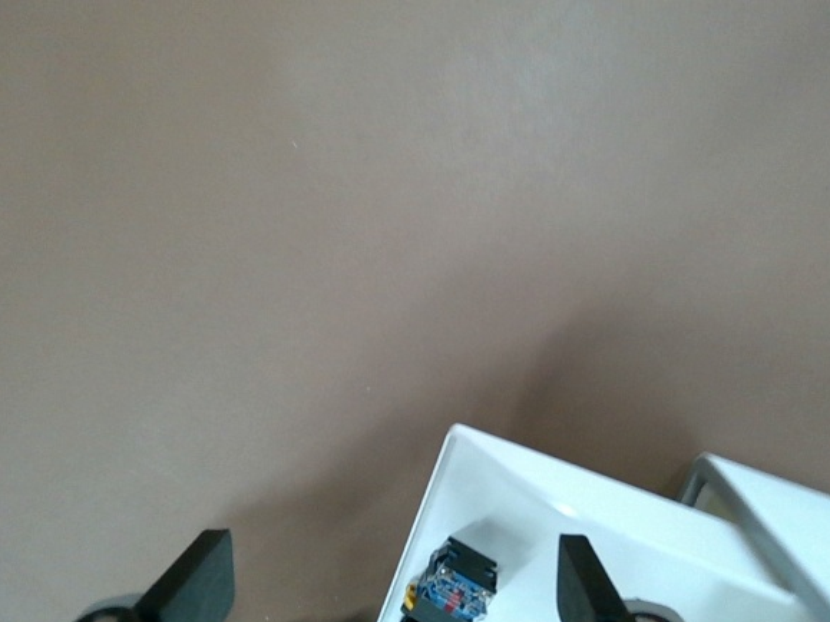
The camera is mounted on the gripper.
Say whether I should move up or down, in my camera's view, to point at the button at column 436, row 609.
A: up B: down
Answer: B
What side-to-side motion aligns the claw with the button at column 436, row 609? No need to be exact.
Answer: right 12 mm
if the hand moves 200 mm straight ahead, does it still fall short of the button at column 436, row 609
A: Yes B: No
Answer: B
